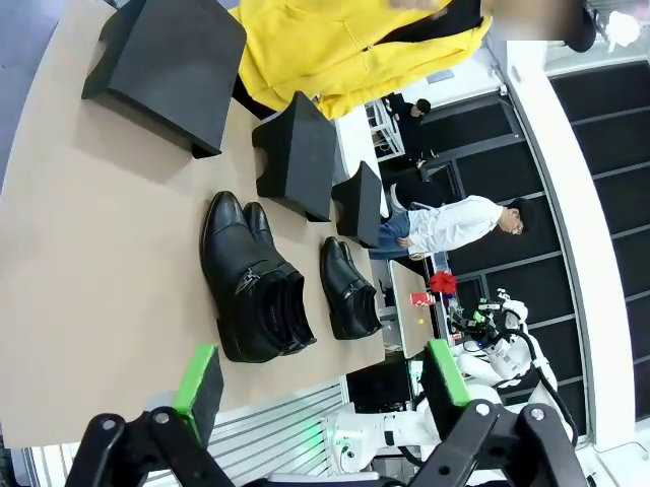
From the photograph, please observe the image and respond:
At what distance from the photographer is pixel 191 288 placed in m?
0.492

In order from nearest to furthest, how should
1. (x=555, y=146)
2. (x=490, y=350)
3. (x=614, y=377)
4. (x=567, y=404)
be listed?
1. (x=490, y=350)
2. (x=614, y=377)
3. (x=567, y=404)
4. (x=555, y=146)

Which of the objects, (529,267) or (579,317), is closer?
(579,317)

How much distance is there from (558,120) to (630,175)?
113.4cm

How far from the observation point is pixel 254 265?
0.515 meters

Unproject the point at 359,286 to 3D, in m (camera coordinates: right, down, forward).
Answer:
(0.086, 0.093, 0.905)

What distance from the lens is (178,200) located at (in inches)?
19.91

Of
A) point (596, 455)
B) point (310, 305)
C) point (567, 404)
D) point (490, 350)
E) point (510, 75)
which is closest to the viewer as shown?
point (310, 305)

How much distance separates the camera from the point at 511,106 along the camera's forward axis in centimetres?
422.7

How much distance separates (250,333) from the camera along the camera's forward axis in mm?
494

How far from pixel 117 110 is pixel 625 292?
14.902ft

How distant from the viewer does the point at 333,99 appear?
985 mm

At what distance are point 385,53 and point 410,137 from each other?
4.365m

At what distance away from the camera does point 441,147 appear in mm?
4675

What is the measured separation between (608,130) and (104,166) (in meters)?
4.932

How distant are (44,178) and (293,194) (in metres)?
0.477

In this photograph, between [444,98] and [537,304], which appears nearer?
[537,304]

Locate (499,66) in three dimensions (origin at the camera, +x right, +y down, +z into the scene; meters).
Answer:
(2.316, -2.424, 4.092)

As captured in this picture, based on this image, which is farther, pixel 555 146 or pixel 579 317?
pixel 555 146

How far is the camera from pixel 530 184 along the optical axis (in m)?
4.036

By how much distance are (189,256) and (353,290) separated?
1.568 ft

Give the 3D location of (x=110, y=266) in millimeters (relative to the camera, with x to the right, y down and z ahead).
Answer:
(-244, 20, 372)

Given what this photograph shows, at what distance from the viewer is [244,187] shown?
67.8cm
